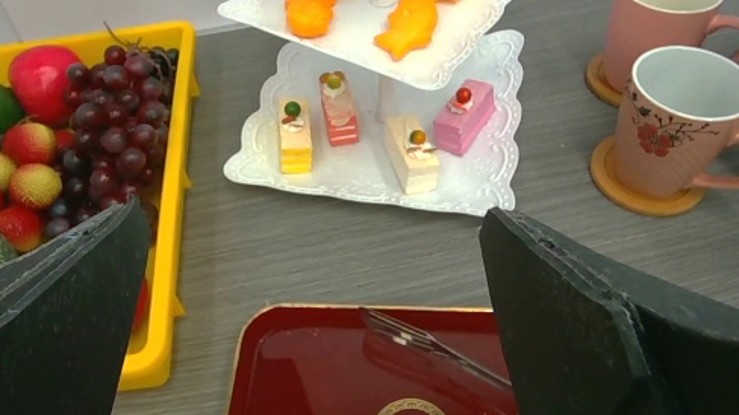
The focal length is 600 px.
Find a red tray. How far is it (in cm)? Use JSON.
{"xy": [318, 382], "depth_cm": 40.3}
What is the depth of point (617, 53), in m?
0.54
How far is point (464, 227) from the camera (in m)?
0.48
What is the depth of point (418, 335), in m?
0.41
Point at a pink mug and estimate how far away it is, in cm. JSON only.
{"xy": [704, 91], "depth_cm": 44.5}
